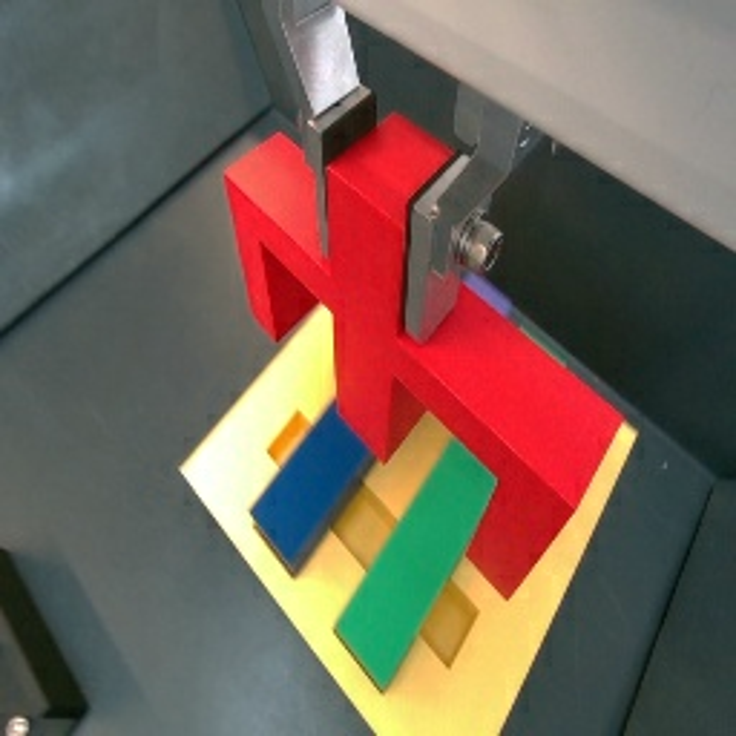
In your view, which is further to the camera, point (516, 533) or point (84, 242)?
point (84, 242)

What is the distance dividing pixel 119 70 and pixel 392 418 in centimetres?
45.0

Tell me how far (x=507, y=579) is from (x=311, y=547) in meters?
0.142

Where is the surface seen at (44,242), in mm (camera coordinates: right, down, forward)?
(-301, -89, 424)

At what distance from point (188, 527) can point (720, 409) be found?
0.409 meters

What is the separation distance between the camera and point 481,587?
279 mm

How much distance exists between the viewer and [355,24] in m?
0.428

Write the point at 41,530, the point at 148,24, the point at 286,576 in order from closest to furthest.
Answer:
1. the point at 286,576
2. the point at 41,530
3. the point at 148,24

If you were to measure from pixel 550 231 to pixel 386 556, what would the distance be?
242mm

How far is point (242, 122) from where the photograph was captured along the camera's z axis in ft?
1.705

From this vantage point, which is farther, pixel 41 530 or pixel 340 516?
pixel 41 530

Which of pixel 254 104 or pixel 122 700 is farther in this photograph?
pixel 254 104

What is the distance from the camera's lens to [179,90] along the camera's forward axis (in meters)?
0.482

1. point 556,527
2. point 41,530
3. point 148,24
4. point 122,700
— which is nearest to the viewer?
point 556,527

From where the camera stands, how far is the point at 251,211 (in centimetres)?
17.7

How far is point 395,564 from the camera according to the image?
25.8 centimetres

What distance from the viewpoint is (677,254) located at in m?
0.299

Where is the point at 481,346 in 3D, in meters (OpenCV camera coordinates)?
(0.038, -0.005, 0.139)

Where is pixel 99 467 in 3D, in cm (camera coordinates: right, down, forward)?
(-21.5, 6.2, 36.6)

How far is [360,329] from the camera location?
15.5cm

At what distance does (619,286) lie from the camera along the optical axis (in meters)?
0.343

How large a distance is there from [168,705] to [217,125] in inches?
16.93

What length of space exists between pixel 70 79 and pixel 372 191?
0.457 metres
